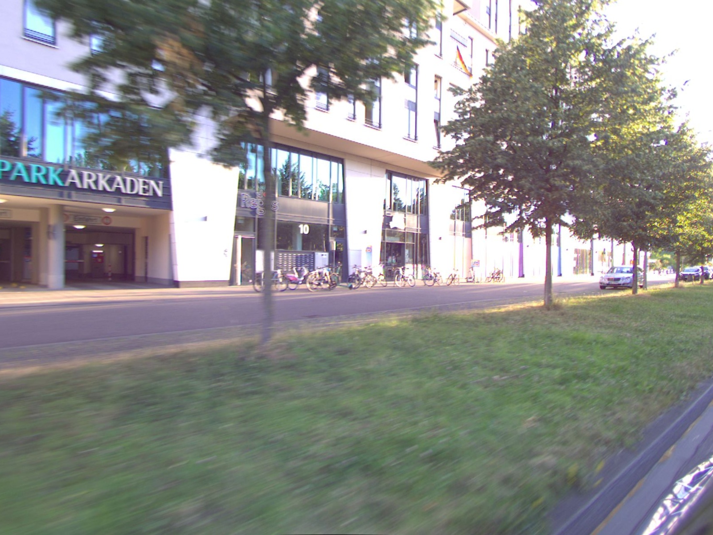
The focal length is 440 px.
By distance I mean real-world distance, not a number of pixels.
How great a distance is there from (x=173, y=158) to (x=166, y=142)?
236 centimetres

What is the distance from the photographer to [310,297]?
15796 mm

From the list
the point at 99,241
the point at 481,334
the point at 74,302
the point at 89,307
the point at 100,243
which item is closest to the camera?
the point at 481,334

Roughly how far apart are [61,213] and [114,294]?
497 centimetres

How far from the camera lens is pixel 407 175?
108 ft

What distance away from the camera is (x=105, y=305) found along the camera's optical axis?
11.8 m

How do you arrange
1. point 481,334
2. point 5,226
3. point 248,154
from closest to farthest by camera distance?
point 248,154 < point 481,334 < point 5,226

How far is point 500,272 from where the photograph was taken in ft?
106

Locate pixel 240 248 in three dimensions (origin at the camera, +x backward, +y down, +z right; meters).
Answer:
(-22.18, -0.93, -5.90)

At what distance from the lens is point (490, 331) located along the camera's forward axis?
27.6 feet

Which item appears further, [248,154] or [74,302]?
[74,302]

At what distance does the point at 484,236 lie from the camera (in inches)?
1453

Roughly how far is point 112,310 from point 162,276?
966cm

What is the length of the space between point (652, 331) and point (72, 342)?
10847mm

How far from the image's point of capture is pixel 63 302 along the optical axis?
39.0ft

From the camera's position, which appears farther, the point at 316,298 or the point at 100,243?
the point at 100,243

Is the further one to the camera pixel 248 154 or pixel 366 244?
pixel 366 244

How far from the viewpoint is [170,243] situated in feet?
64.4

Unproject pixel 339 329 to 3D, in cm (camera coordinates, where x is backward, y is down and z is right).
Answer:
(-801, 108, -31)

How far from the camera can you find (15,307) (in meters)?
10.8

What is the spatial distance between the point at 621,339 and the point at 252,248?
54.0ft

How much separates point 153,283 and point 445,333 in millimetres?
15909

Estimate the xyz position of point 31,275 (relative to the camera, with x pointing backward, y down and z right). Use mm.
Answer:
(-18962, 346, -14416)
